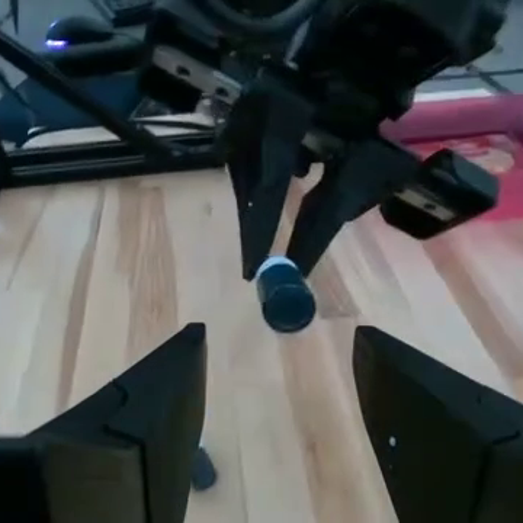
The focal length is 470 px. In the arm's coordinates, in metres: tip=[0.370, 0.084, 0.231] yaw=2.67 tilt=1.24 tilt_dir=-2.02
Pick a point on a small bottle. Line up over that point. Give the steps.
Small bottle: at (286, 298)
Spot straight below the gripper: below the image
Error right in the image: about 0.004 m
Error up in the image: about 0.043 m
Image right, in the arm's axes = (cos(yaw), sin(yaw)) = (cos(2.67), sin(2.67)) = (-0.891, 0.454)
Image up, in the arm's axes = (-sin(yaw), cos(yaw)) = (-0.454, -0.891)
Move = error right * image right + error up * image up = 0.004 * (-0.891, 0.454) + 0.043 * (-0.454, -0.891) = (-0.023, -0.036) m
Target = tip + move = (0.370, 0.084) + (-0.023, -0.036) = (0.347, 0.048) m
Distance to move = sqrt((-0.023)^2 + (-0.036)^2) = 0.043 m
Lined up to begin with (within 0.02 m)? 0.043 >= 0.02, so no
